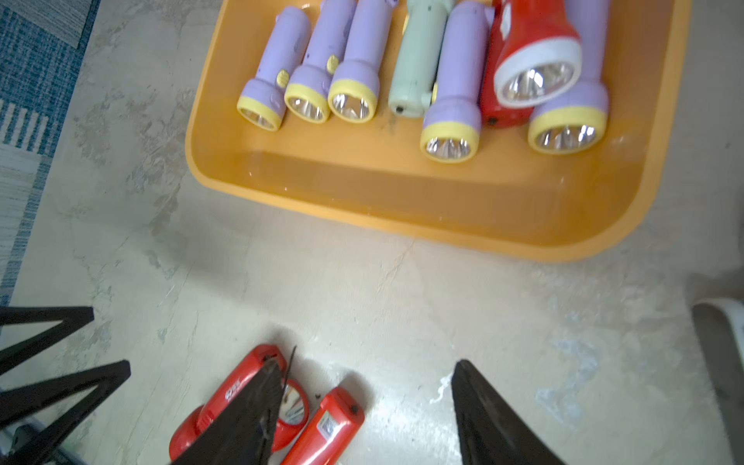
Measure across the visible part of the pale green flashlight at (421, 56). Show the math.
Actual size ≈ 3.5 cm
Opposite edges: (399, 51), (438, 60)
Apparent size = √((438 − 399)² + (60 − 51)²) = 40 px
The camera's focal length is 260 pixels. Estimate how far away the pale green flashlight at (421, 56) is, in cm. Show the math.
Distance from the camera = focal length × actual size / apparent size = 260 × 3.5 / 40 = 22.8 cm
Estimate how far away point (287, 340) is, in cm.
26.9
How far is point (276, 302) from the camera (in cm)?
28.0
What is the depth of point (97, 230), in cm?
39.8
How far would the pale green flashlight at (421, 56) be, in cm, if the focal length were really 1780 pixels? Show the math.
Distance from the camera = focal length × actual size / apparent size = 1780 × 3.5 / 40 = 155.8 cm
